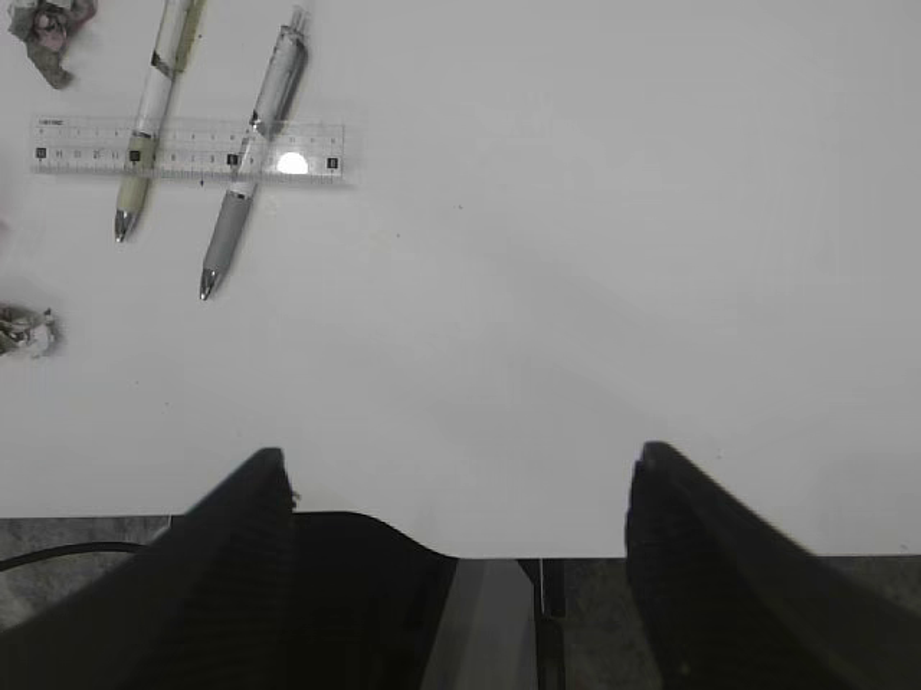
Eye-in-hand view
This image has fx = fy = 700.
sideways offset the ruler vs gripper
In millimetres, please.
121 left
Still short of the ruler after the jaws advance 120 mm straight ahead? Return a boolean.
True
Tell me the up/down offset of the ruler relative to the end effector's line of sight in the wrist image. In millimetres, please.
4 up
